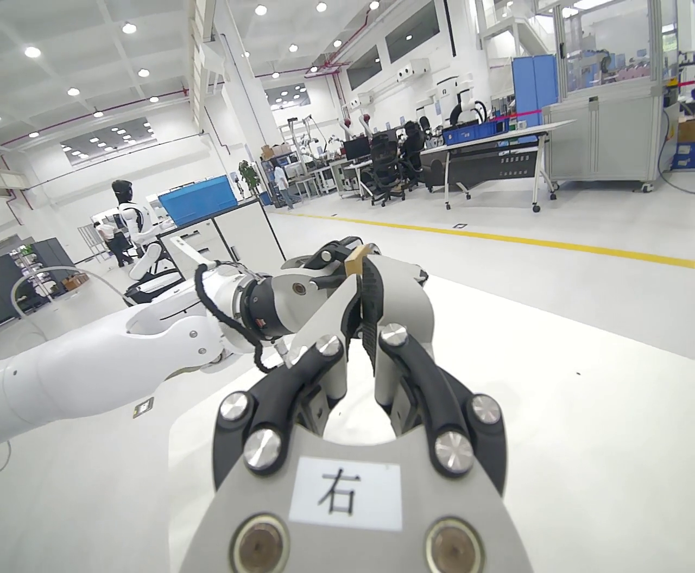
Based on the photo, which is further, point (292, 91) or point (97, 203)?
point (292, 91)

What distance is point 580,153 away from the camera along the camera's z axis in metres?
2.348

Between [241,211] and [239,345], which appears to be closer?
[239,345]

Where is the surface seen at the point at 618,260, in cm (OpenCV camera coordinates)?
(165.4, -8.7, 148.6)

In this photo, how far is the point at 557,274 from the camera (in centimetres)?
156.3

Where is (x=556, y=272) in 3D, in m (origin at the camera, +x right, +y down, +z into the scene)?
(1.312, -0.012, 1.586)

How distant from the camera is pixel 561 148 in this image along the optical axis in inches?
96.76

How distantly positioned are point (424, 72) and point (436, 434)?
660.2 centimetres

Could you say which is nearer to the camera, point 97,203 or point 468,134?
point 468,134

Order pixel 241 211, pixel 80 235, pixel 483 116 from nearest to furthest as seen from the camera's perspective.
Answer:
pixel 241 211 → pixel 483 116 → pixel 80 235

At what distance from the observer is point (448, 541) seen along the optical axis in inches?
1.72

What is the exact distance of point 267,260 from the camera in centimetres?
219.2

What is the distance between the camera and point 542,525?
7.71 inches

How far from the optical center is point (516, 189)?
3064mm

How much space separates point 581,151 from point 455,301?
117.90 inches

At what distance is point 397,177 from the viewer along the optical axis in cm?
406.5

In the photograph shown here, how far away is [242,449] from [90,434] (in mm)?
2462

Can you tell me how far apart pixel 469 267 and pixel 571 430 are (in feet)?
6.079

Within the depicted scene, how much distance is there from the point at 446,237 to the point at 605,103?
1722mm

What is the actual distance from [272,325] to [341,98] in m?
7.391

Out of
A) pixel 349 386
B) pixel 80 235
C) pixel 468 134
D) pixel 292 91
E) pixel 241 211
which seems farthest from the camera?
pixel 292 91

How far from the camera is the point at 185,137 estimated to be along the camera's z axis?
545.9 cm

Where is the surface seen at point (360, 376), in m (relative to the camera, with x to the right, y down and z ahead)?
(0.022, 0.160, 0.409)
